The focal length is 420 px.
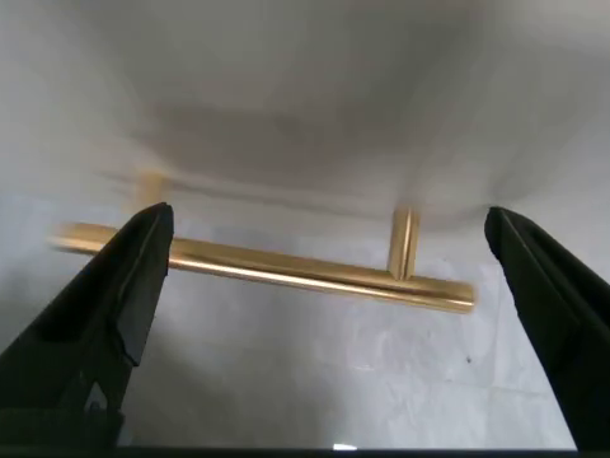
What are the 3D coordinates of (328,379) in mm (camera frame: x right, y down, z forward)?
(31, 199, 548)

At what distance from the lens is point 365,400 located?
1.794 ft

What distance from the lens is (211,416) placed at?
0.54 metres

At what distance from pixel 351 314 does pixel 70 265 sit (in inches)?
15.36

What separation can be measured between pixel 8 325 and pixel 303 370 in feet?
1.31

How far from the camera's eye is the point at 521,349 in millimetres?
566

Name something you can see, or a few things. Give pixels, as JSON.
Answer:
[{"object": "handle", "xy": [277, 266]}]

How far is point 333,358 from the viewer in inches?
21.78

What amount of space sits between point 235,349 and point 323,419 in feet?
0.48

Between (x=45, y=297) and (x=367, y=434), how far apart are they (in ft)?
1.53

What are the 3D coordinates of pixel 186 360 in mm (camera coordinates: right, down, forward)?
(-156, 173, 545)

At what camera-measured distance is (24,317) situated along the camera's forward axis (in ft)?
1.82

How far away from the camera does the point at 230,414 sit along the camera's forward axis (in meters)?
0.54

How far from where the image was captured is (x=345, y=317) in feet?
1.84

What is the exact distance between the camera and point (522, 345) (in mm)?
565
